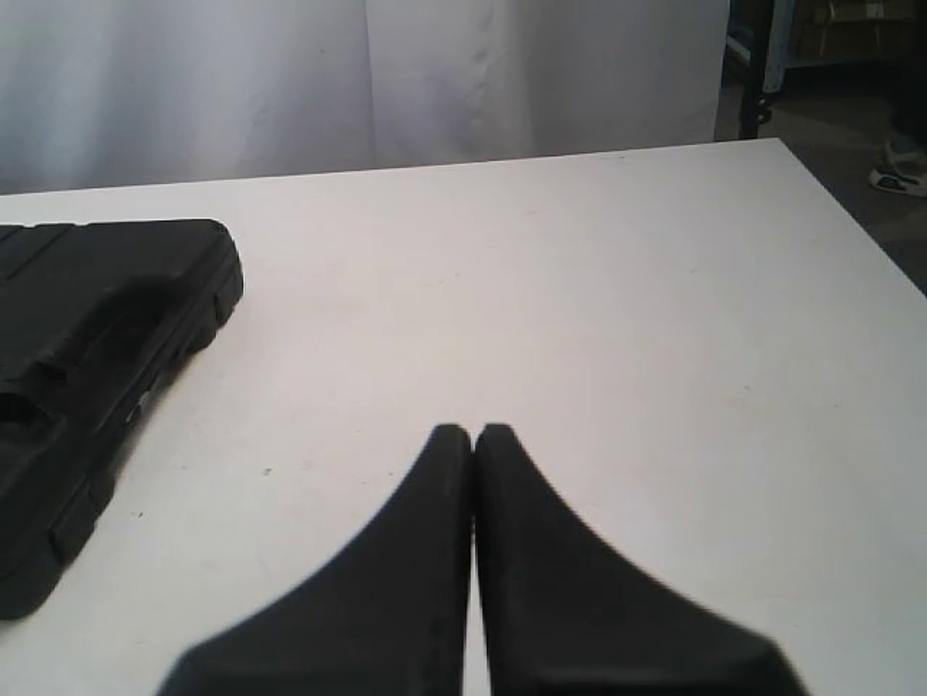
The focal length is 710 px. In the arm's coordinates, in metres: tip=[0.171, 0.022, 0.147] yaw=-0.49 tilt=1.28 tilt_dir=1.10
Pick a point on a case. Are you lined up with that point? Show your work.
Case: at (89, 361)
Going straight down, the gripper lands: below the image
Offset right in the image: about -0.205 m
Offset up in the image: about 0.216 m
Image right, in the arm's axes = (cos(yaw), sin(yaw)) = (cos(-0.49), sin(-0.49)) = (0.882, -0.471)
Image up, in the arm's axes = (-sin(yaw), cos(yaw)) = (0.471, 0.882)
Move = offset right * image right + offset up * image up = -0.205 * (0.882, -0.471) + 0.216 * (0.471, 0.882) = (-0.079, 0.287) m
Goal = tip + move = (0.171, 0.022) + (-0.079, 0.287) = (0.092, 0.309) m
Length of the move = sqrt((-0.079)^2 + 0.287^2) = 0.298 m
Lined up (within 0.02 m)? 0.298 >= 0.02, so no
